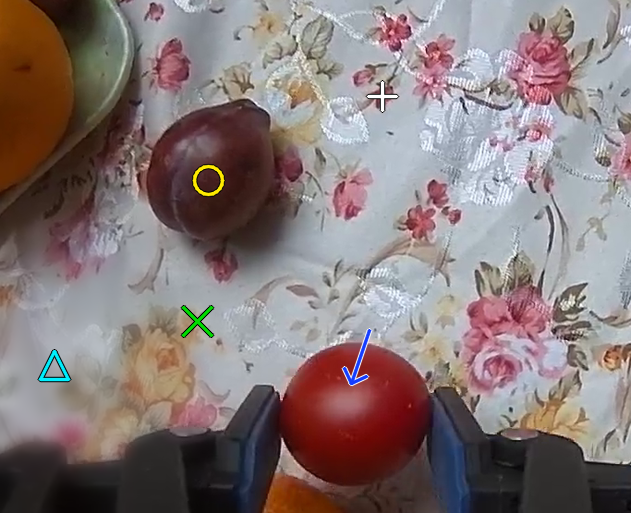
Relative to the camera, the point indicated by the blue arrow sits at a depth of 13 cm.
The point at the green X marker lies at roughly 20 cm from the camera.
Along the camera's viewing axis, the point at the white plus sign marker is 20 cm out.
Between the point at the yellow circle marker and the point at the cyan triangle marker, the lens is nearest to the point at the yellow circle marker.
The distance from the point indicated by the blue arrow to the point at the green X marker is 8 cm.
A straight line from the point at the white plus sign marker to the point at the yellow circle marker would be 6 cm long.
